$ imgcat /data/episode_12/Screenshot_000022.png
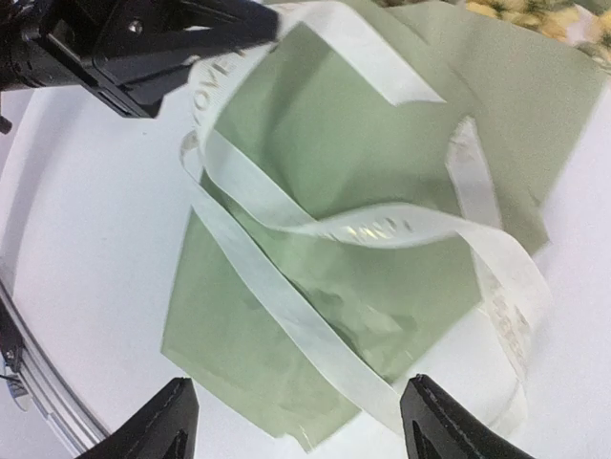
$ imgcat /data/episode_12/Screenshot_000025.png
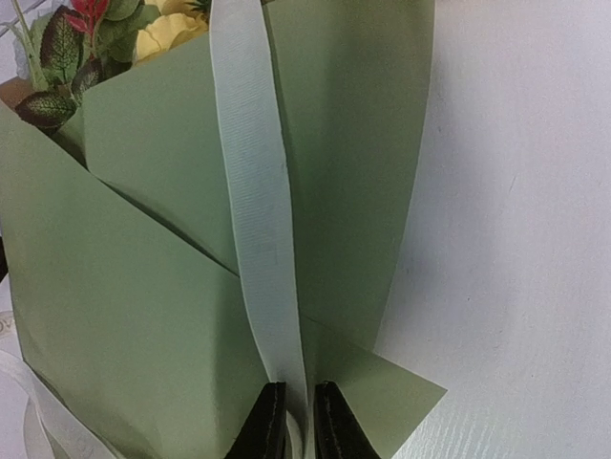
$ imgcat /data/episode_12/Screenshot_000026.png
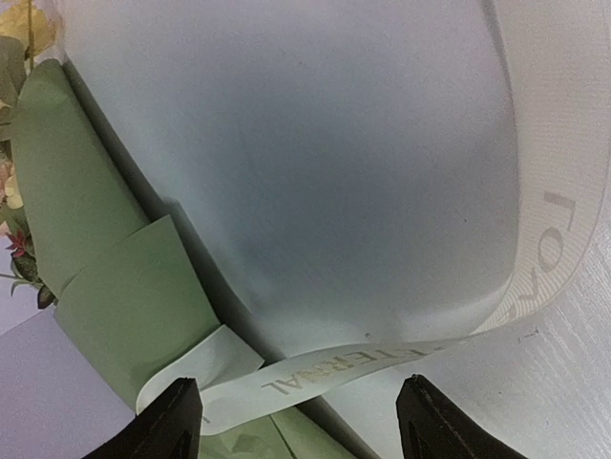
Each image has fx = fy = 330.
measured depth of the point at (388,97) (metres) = 0.072
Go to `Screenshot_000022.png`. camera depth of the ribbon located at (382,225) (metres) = 0.183
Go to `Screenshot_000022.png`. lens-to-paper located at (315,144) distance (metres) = 0.201
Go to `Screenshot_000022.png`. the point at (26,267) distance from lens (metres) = 0.363
